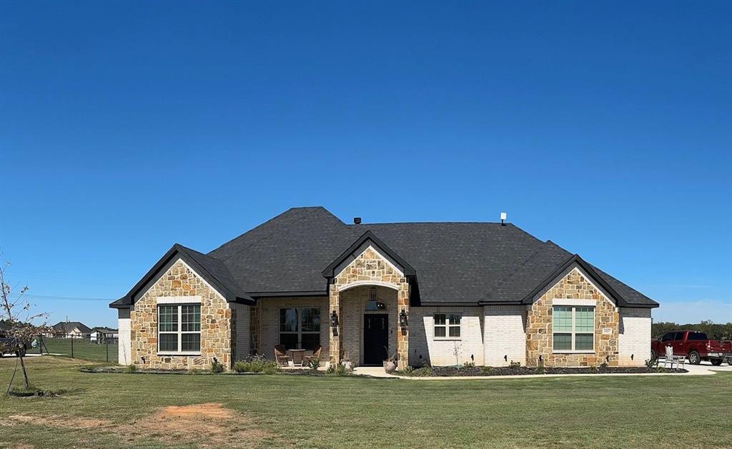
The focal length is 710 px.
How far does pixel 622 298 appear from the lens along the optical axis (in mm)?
31594

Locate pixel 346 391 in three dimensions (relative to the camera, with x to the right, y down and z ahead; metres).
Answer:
(-0.58, 4.97, 21.03)

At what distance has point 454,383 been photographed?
78.6 ft

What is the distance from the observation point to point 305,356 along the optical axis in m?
31.1

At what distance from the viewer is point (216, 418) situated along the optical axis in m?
15.6

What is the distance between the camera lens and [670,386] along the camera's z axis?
23.5 meters

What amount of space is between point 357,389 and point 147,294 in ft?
40.4

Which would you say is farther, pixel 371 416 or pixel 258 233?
pixel 258 233

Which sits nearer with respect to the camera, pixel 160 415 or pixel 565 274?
pixel 160 415

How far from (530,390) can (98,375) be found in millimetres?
15361

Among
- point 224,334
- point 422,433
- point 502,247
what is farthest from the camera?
point 502,247

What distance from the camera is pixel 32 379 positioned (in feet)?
80.0

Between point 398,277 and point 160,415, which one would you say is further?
point 398,277

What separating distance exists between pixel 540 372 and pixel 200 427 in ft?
58.0

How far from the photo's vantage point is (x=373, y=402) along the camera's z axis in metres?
18.5

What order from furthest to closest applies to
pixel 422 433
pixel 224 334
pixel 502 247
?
pixel 502 247
pixel 224 334
pixel 422 433

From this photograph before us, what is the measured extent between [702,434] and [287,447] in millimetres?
8165

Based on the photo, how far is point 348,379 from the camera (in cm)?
2516

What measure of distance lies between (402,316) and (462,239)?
32.5 feet

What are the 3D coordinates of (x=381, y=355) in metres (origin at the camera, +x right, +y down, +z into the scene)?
(0.69, 5.94, 31.95)

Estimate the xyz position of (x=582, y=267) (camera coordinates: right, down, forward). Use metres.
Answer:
(9.51, 1.89, 31.12)

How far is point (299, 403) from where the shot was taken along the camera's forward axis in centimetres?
1805

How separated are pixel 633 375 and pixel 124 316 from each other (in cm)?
2207
